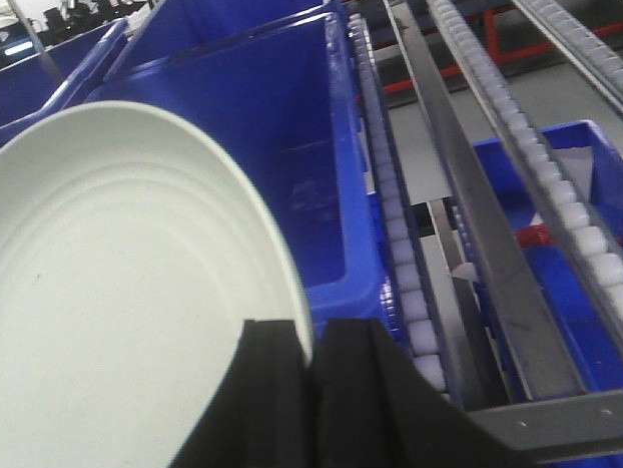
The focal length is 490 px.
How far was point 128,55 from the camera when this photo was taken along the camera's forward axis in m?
0.746

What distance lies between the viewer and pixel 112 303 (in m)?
0.178

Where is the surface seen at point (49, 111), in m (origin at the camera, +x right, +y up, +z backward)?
(-0.309, 0.145, -0.585)

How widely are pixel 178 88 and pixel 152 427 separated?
1.921 ft

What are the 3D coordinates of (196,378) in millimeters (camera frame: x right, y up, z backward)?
(-37, -46, -162)

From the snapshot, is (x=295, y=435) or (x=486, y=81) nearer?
(x=295, y=435)

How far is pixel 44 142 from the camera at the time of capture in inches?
6.74

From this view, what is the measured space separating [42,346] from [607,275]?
429mm

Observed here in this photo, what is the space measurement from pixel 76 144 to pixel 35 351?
0.081 meters

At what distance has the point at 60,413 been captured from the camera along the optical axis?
0.180m

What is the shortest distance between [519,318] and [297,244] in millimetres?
264

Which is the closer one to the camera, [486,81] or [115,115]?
[115,115]

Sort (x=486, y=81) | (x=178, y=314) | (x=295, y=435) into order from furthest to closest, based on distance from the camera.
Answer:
(x=486, y=81), (x=178, y=314), (x=295, y=435)

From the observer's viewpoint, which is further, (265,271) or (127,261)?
(127,261)

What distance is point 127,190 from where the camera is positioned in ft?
0.572

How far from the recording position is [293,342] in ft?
0.348

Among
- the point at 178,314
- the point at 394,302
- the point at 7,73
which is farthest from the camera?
the point at 7,73

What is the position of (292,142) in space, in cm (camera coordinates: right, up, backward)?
(-2.7, 13.5, -72.7)

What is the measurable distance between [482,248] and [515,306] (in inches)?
2.76

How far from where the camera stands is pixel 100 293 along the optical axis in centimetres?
18.0

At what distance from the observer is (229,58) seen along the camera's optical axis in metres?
0.652

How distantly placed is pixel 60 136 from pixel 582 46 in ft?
2.421

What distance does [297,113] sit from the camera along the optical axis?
0.700 meters
